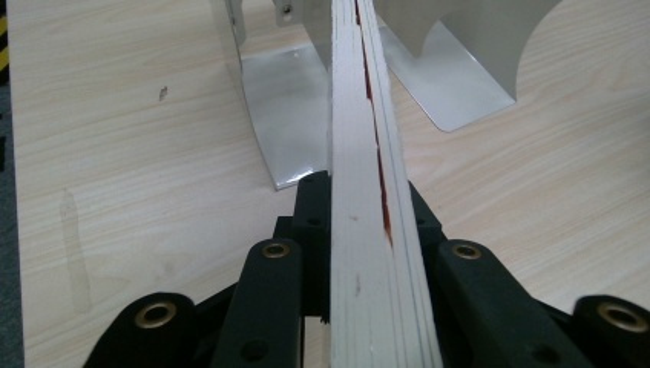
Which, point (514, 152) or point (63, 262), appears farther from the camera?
point (514, 152)

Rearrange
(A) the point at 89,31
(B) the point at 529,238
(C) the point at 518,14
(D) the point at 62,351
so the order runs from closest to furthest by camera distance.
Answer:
(D) the point at 62,351 → (B) the point at 529,238 → (C) the point at 518,14 → (A) the point at 89,31

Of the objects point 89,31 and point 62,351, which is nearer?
point 62,351

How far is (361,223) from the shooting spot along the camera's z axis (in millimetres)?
75

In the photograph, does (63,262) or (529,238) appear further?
(529,238)

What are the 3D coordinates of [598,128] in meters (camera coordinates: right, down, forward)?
(0.245, -0.050, 0.295)

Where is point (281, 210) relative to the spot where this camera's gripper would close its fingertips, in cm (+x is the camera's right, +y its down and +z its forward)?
(-4.1, 1.1, 12.5)

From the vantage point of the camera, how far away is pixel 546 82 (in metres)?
0.318

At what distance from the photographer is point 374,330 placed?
6.1 centimetres

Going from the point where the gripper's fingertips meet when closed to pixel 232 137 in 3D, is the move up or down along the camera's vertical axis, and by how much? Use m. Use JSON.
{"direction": "up", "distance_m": 0.045}

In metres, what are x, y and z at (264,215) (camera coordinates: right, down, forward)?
(-0.043, 0.022, 0.236)

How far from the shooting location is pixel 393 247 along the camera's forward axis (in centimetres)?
7.2

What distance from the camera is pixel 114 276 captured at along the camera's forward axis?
210 millimetres

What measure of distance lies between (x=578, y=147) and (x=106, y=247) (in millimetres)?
375

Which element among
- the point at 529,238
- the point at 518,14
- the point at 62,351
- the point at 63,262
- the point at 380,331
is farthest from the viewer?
the point at 518,14

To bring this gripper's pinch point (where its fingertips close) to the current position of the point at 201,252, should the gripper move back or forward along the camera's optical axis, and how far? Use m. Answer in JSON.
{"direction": "forward", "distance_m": 0.107}

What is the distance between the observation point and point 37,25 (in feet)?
1.001

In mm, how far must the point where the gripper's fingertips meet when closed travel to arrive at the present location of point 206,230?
148

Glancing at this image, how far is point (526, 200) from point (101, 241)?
30.8 centimetres

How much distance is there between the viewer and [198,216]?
0.232 m

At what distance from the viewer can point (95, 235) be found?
0.221 m

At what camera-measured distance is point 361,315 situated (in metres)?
0.063

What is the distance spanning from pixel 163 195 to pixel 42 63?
6.97 inches

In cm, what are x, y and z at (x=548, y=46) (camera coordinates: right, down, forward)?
(23.1, -14.3, 34.2)

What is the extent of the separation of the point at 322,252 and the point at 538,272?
0.215m

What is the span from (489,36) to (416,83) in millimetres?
78

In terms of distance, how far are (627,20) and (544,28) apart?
0.104 metres
